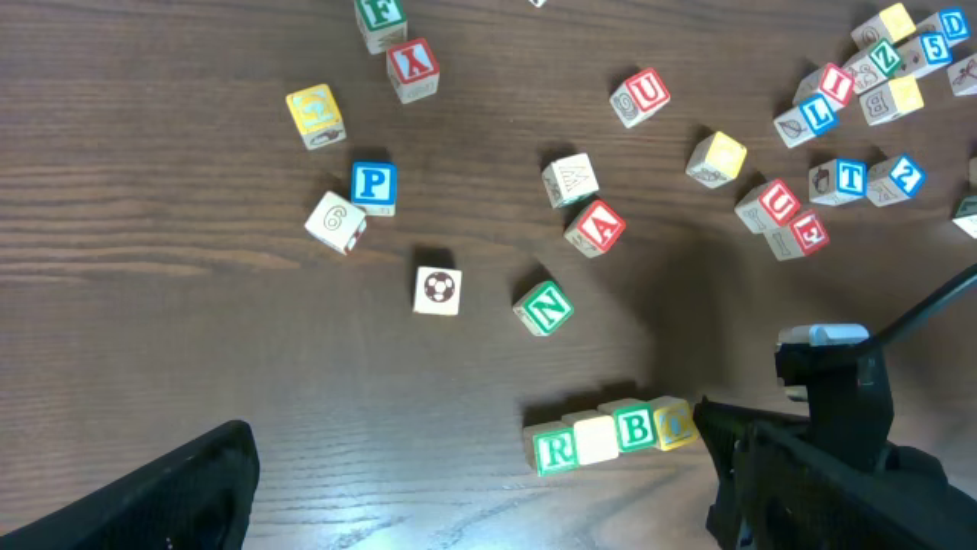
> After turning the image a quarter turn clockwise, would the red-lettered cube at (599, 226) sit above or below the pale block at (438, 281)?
below
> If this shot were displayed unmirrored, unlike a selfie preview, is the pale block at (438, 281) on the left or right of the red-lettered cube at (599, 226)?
left
